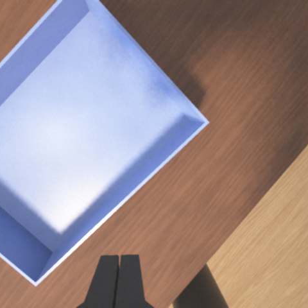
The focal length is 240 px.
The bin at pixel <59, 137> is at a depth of 0.277 m.
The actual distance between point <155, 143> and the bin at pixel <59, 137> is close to 0.115 m.
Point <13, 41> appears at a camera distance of 0.258 m.
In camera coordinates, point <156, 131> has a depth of 0.287 m.
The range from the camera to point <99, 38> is 0.264 m.
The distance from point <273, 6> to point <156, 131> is 0.194 m.
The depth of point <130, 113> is 0.280 m.
